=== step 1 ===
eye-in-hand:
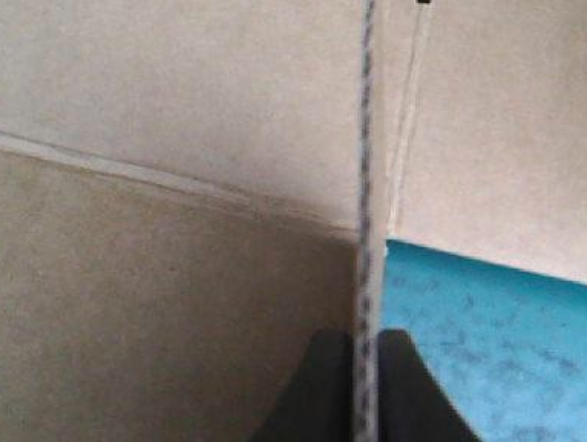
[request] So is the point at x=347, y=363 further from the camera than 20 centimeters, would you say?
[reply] No.
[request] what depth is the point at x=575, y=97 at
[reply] 21.2 centimeters.
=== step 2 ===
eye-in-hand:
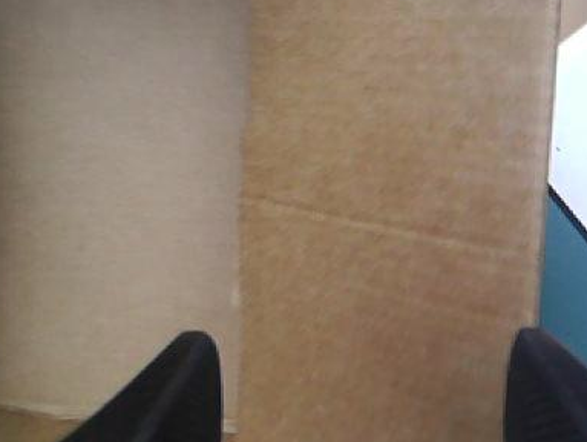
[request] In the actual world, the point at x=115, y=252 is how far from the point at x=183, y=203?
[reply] 3.2 centimeters.
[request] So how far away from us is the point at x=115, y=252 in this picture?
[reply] 29.3 centimeters.
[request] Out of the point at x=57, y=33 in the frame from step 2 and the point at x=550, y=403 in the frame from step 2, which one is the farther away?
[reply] The point at x=57, y=33 in the frame from step 2.
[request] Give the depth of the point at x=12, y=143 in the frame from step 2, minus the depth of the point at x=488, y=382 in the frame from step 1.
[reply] 10.9 centimeters.
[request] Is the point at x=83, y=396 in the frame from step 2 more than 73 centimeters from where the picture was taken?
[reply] No.
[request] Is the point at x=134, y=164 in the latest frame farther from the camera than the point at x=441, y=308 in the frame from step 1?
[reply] Yes.
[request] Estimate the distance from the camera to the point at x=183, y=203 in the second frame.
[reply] 28.6 centimeters.
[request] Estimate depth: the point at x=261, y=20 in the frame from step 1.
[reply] 19.5 centimeters.
